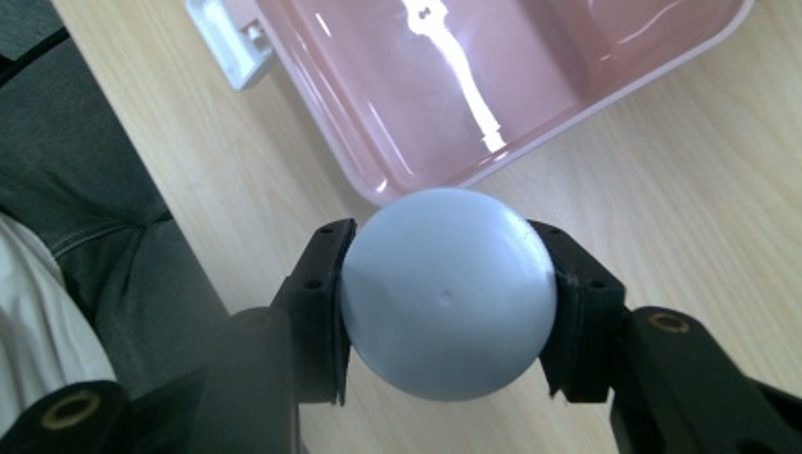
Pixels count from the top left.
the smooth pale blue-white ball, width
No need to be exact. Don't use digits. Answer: four centimetres
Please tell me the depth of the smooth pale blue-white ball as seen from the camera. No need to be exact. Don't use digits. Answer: eight centimetres
